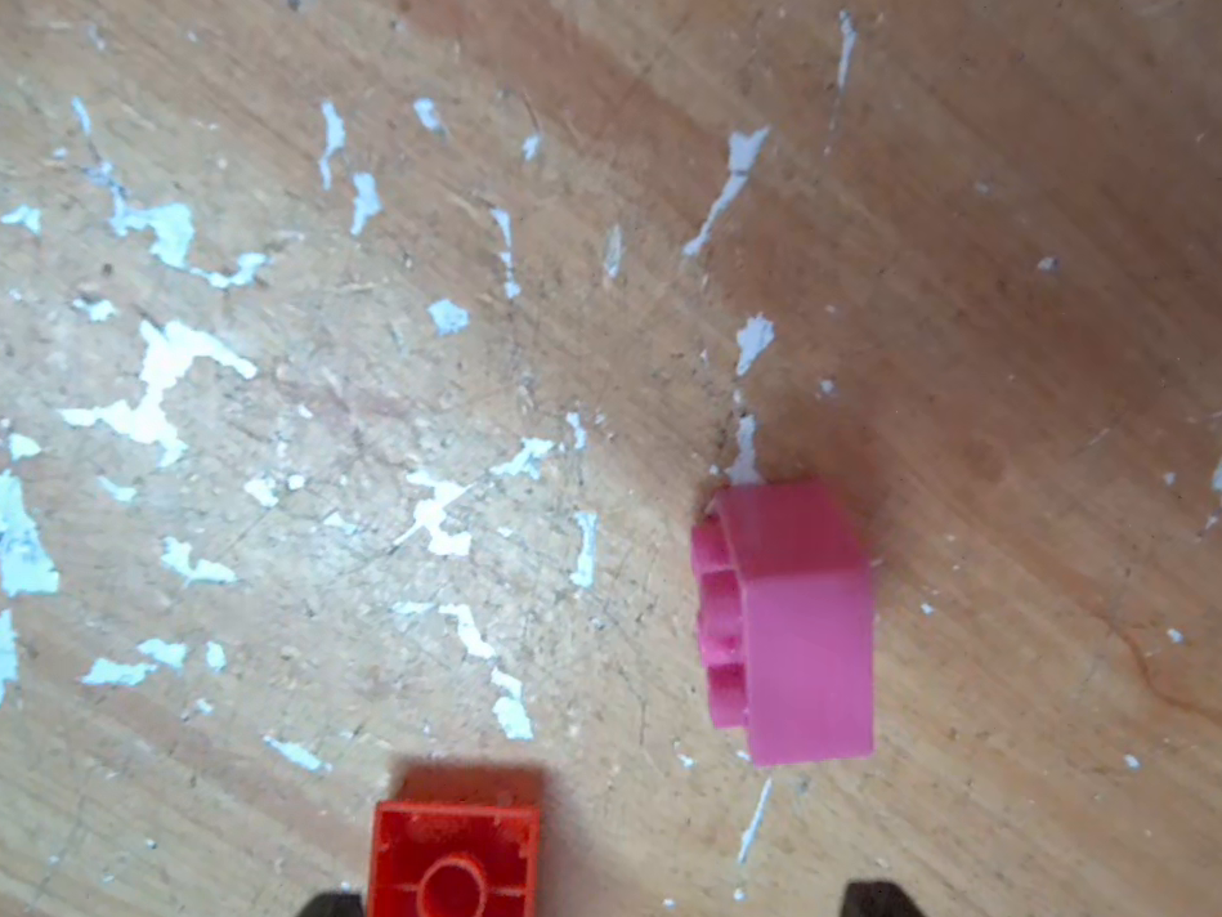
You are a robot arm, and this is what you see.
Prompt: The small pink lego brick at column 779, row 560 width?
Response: 1.0 in.

